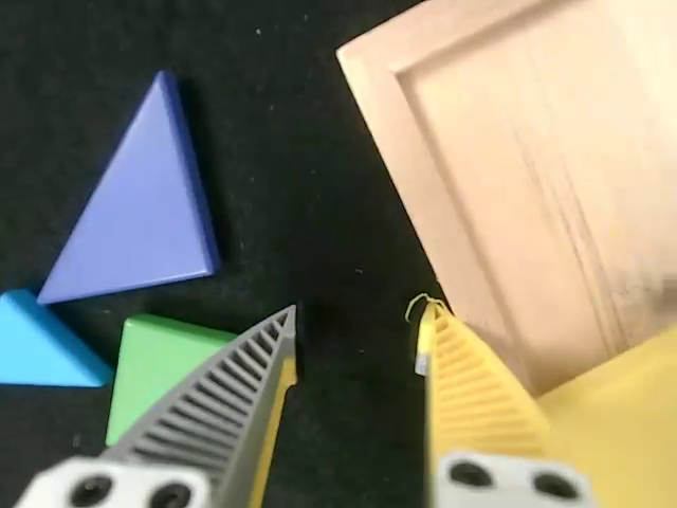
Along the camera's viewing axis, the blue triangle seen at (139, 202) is 11 cm out.
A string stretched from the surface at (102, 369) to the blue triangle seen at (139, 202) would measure 5 cm.
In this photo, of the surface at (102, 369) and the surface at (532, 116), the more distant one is the surface at (102, 369).
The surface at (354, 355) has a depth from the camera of 12 cm.
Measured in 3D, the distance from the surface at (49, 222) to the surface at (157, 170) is 4 cm.
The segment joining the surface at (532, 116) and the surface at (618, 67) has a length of 2 cm.
